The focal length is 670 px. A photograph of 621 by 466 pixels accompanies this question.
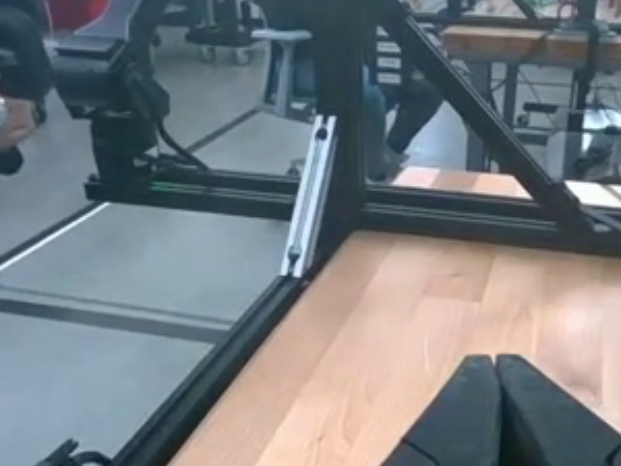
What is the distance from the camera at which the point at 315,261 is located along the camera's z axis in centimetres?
58.5

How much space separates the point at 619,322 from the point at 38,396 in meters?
1.56

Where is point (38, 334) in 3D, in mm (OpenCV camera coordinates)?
(-730, 282, 1987)

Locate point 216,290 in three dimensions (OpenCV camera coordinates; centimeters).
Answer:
(-27.9, 18.0, 214.3)

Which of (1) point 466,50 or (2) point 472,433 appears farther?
(1) point 466,50

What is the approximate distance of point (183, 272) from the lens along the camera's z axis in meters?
2.27

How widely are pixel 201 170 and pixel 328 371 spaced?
1.170 feet

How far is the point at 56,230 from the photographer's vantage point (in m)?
2.69

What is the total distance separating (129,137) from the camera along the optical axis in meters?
0.71

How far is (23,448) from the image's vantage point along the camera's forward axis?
1.55 m

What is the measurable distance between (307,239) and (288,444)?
0.732 feet

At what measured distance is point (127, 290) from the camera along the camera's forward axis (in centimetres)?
218.9

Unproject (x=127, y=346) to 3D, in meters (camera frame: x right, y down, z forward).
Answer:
(-0.476, 0.305, 1.887)

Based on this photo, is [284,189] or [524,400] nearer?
[524,400]

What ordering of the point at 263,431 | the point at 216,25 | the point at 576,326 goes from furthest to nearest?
the point at 216,25, the point at 576,326, the point at 263,431

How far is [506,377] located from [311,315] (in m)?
0.42

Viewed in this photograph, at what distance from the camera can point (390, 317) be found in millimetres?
494

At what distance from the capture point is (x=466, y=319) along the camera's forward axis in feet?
1.59

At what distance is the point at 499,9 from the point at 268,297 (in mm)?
1671

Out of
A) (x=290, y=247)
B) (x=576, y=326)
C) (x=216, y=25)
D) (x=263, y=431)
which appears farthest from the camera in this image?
(x=216, y=25)

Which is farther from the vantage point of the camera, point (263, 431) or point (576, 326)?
point (576, 326)

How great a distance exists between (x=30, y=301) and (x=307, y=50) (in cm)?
179.9

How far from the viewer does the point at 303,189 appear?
59.2 cm
